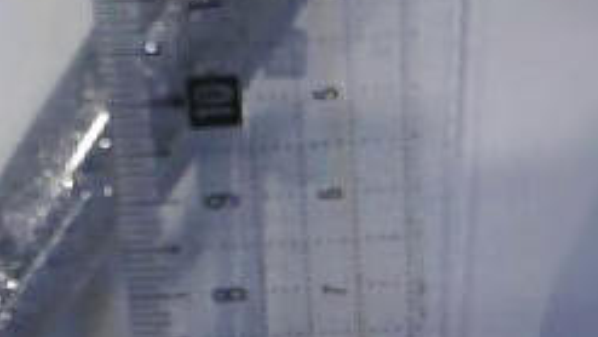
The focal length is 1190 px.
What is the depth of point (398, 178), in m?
0.122
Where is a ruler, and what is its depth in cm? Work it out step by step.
Pixel: (286, 170)
Edge pixels: (126, 266), (453, 232)
Size in pixels = √((453 - 126)² + (266 - 232)²) = 329 px
Real size ≈ 3.5 cm
Distance from the camera = focal length · real size / size in pixels = 1190 · 3.5 / 329 = 12.7 cm
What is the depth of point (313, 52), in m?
0.116
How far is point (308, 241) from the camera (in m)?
0.124
